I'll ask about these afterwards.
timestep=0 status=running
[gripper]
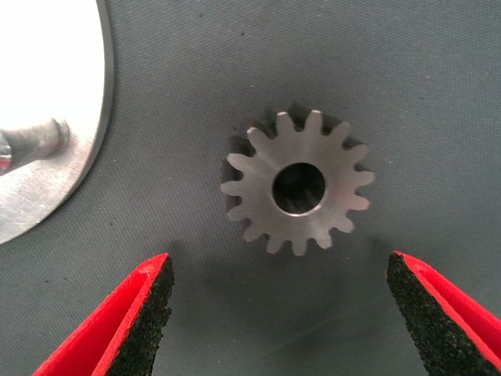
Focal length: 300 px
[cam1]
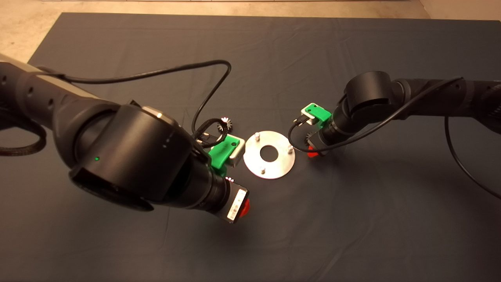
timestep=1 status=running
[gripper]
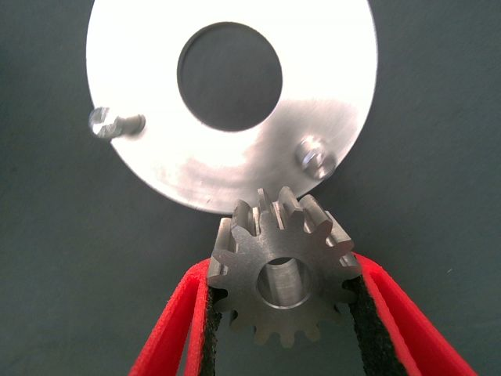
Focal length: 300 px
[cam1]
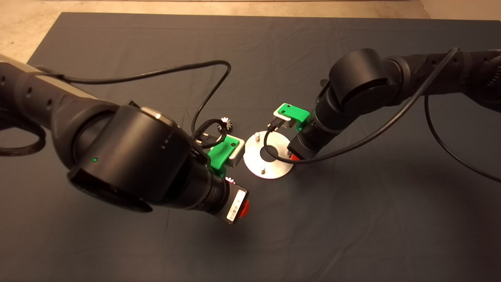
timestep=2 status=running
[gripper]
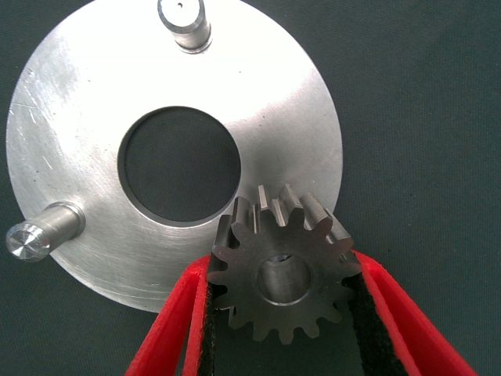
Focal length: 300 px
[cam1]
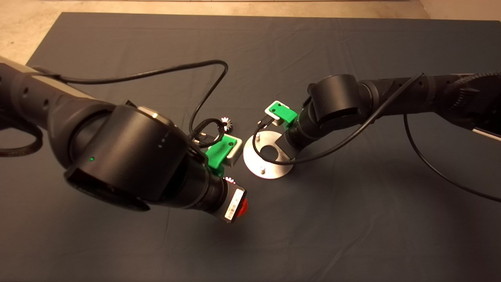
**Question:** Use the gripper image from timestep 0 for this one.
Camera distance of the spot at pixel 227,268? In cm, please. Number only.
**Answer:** 11.9

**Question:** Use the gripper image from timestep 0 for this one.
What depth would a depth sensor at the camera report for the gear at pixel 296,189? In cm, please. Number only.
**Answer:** 9.6

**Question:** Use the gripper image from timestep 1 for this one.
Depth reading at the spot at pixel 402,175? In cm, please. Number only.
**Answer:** 16.0

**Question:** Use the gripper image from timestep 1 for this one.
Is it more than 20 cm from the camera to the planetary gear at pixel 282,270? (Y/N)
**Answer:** N

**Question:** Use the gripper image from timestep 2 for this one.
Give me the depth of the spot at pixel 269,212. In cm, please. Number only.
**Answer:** 7.6

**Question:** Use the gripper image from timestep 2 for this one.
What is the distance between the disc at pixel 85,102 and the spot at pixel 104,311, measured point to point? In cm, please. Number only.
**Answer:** 9.6

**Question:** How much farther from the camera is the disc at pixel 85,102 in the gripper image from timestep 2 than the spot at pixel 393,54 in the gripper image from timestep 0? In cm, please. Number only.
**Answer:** 2.1

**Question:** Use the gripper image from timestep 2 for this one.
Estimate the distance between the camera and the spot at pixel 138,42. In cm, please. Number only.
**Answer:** 11.3

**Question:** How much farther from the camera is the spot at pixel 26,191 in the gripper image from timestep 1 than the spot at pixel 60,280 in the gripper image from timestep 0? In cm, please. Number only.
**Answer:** 5.6

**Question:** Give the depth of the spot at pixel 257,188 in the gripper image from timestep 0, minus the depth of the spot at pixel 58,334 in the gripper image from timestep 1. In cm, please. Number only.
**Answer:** -11.7

